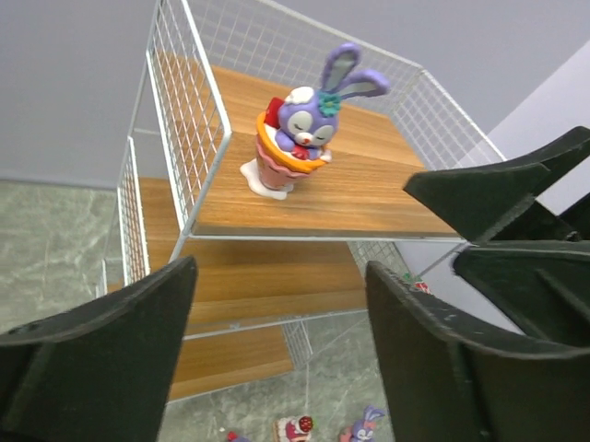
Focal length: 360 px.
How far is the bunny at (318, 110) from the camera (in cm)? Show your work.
True size ≈ 6.1 cm
Edges: (279, 148), (360, 70)
Size in pixels = sqrt((360 - 279)^2 + (148 - 70)^2) = 112 px
Depth = focal length * true size / size in pixels = 360 * 6.1 / 112 = 19.6 cm
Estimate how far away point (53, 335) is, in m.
0.069
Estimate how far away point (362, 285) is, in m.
0.483
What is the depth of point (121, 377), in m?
0.089
